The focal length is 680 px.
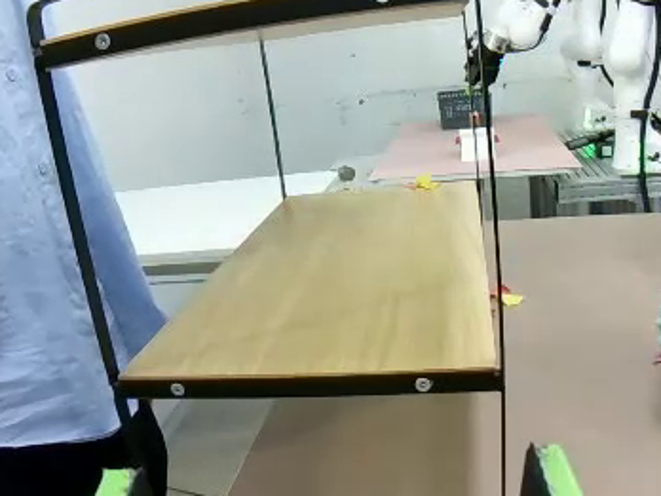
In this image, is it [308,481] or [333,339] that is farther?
[308,481]

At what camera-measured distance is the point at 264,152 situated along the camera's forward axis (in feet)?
11.767

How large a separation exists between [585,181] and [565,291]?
1.278 meters

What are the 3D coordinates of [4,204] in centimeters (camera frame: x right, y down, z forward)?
(-27.4, -4.0, 53.4)

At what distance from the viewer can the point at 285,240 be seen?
559 mm

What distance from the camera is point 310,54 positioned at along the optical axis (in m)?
3.409

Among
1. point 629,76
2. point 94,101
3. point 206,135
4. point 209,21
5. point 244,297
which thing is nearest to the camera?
point 209,21

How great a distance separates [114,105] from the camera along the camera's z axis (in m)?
2.201

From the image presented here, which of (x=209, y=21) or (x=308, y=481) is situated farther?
(x=308, y=481)

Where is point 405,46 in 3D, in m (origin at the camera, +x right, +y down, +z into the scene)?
(0.381, -1.011, 3.331)

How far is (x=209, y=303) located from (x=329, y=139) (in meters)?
3.150

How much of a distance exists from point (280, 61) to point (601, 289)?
2.903 metres

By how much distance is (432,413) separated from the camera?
1.916 feet

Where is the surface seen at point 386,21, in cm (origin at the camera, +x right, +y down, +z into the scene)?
(2.8, -11.0, 32.1)

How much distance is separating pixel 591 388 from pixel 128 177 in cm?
196.3

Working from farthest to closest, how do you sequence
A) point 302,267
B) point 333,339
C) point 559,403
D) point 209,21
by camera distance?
point 559,403 > point 302,267 > point 333,339 > point 209,21

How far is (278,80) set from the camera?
11.394 feet

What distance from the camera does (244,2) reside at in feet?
0.926

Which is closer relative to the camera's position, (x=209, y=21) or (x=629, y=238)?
(x=209, y=21)

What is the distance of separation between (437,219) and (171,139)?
2225 mm

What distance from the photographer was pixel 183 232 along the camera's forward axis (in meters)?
1.276

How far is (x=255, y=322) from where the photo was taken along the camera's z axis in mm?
407

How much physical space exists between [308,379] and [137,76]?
2.254 m
